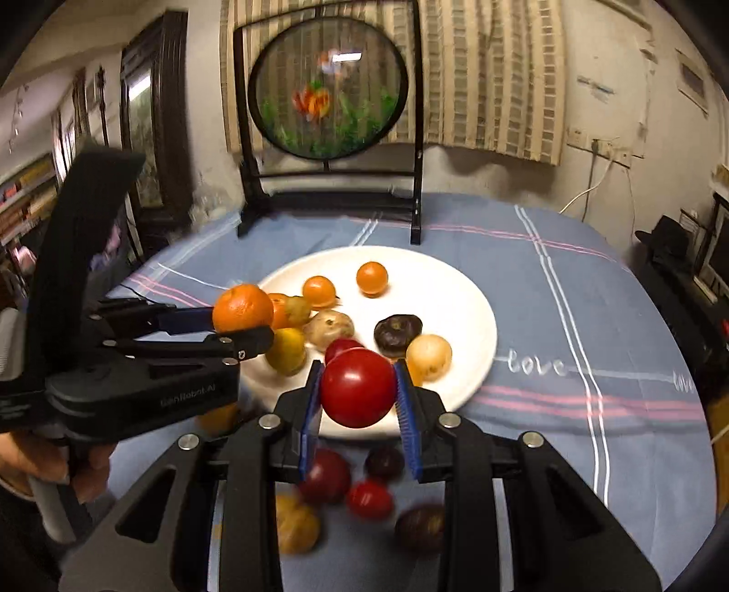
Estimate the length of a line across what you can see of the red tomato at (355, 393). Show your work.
Actual size ≈ 3.2 cm
Opposite edges: (342, 426), (374, 351)
Size in the image = √((374 - 342)² + (426 - 351)²) = 82 px
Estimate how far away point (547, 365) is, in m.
0.227
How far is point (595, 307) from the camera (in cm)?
27.8
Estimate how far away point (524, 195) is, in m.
0.931
